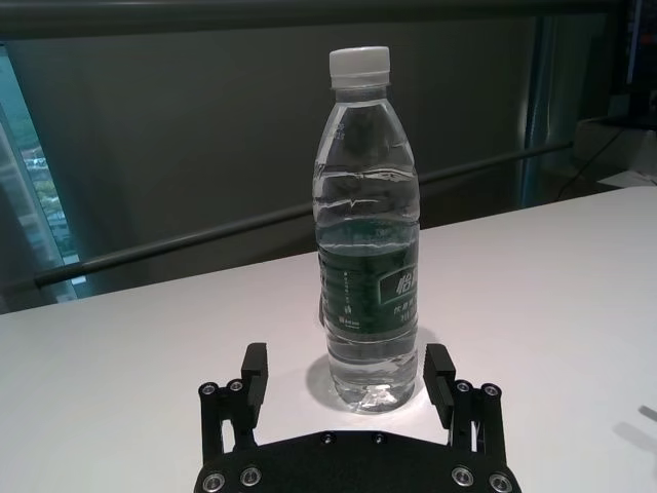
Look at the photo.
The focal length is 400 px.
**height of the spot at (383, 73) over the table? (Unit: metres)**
0.210 meters

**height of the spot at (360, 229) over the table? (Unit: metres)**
0.132 meters

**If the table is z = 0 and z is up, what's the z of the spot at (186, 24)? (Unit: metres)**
0.283 meters

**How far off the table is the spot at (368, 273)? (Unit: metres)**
0.106 meters

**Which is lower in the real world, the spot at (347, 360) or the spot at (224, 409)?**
The spot at (347, 360)

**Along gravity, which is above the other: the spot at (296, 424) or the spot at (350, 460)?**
The spot at (350, 460)

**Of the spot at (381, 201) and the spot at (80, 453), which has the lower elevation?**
The spot at (80, 453)

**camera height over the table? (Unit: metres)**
0.217 meters

